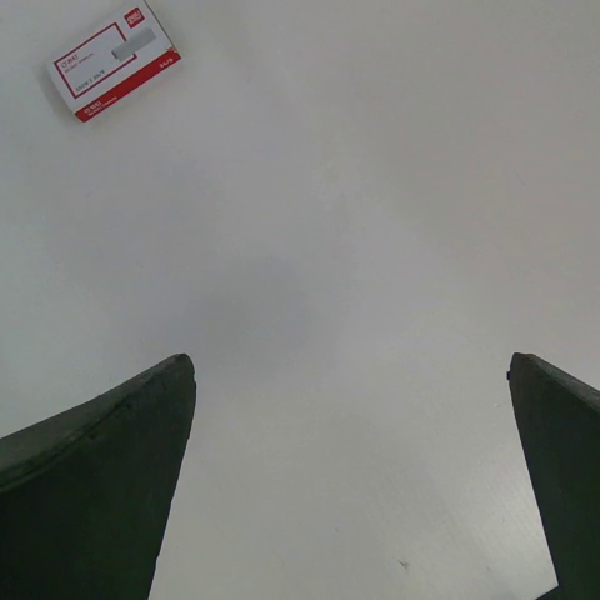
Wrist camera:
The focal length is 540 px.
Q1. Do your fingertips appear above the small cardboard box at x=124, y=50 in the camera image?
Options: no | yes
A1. no

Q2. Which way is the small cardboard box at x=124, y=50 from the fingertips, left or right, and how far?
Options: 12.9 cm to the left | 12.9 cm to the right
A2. 12.9 cm to the left

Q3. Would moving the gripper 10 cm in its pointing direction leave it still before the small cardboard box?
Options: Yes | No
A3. Yes

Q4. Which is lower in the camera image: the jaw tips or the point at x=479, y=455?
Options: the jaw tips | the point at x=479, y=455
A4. the point at x=479, y=455

